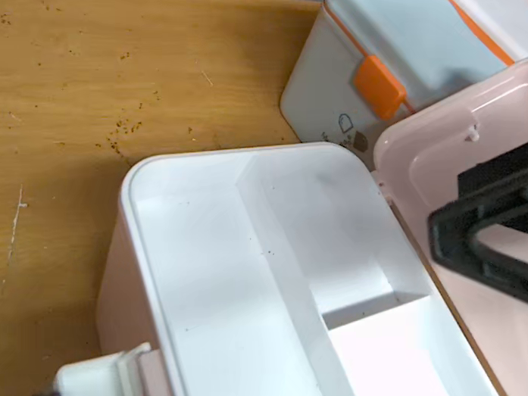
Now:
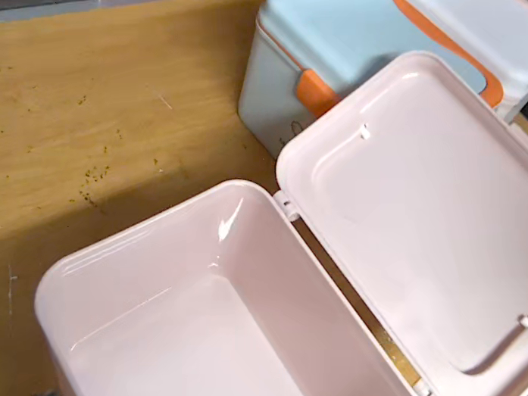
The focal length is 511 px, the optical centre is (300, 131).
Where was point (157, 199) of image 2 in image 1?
hidden
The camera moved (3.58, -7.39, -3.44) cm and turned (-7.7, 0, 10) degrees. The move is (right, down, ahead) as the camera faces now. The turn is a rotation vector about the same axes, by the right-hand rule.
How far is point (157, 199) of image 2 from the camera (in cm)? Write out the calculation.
In image 1: hidden, so can't triangulate
Depth ≈ 48.1 cm
